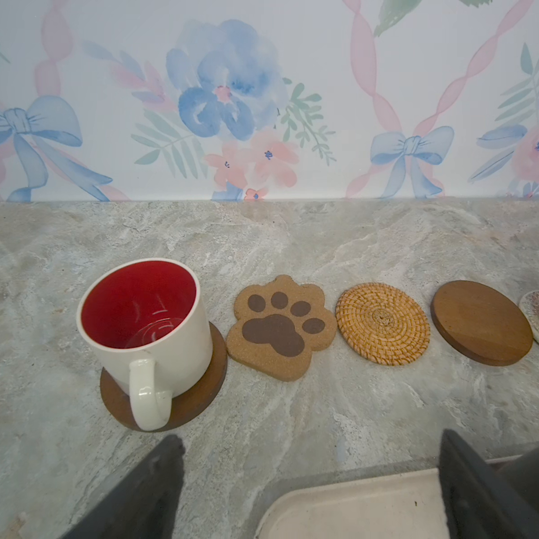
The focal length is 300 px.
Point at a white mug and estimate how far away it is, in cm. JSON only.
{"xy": [140, 313], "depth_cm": 26.8}
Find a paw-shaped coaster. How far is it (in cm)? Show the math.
Location: (284, 328)
Endpoints: (234, 305), (328, 345)
Apparent size = sqrt((328 - 234)**2 + (345 - 305)**2) = 102 px
Actual size ~ 11.1 cm
Depth = focal length * actual size / apparent size = 300 * 11.1 / 102 = 32.6 cm
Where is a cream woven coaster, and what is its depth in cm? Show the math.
Location: (382, 324)
Endpoints: (346, 290), (418, 357)
Apparent size = sqrt((418 - 346)**2 + (357 - 290)**2) = 98 px
Actual size ~ 10.6 cm
Depth = focal length * actual size / apparent size = 300 * 10.6 / 98 = 32.4 cm
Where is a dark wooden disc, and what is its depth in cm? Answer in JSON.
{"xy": [479, 320], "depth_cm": 34.5}
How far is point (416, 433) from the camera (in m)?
0.268
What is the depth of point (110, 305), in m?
0.242
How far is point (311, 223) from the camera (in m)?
0.463
